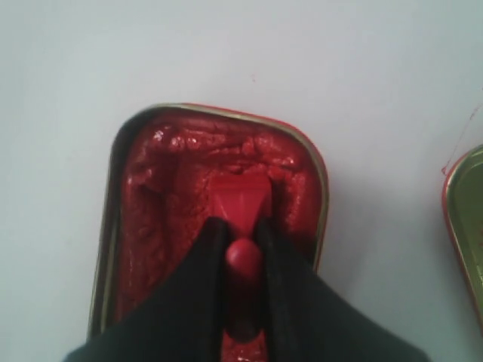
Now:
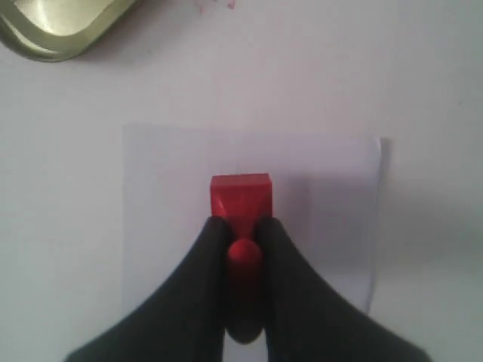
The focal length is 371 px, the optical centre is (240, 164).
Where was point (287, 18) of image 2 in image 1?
out of view
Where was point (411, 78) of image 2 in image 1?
out of view
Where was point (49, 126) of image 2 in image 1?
out of view
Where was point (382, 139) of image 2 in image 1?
out of view
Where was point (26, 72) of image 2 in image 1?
out of view
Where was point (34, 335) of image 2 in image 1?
out of view
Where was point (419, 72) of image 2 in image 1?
out of view
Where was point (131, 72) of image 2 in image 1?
out of view
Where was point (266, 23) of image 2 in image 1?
out of view
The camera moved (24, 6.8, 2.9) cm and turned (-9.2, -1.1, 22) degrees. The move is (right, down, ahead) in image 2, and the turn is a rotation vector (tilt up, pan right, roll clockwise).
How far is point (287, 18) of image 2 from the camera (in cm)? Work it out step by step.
Match in image 1: out of view, so can't triangulate
Depth by eye ≈ 15.6 cm
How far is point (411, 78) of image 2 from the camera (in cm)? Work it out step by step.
Match in image 1: out of view, so can't triangulate
Depth by eye ≈ 15.7 cm
